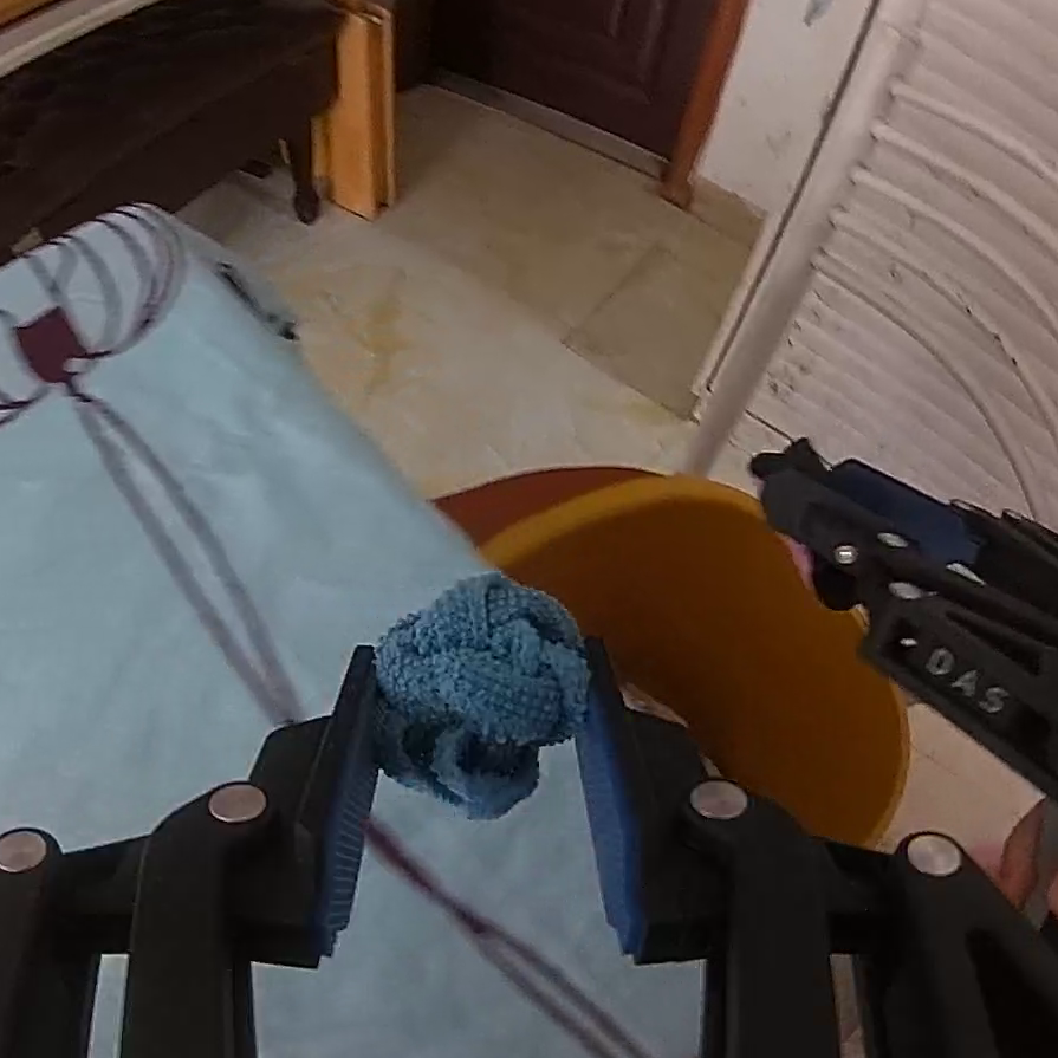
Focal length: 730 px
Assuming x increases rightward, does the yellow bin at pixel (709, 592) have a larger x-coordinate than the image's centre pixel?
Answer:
yes
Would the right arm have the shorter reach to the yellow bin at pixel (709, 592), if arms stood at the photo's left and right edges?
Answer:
yes
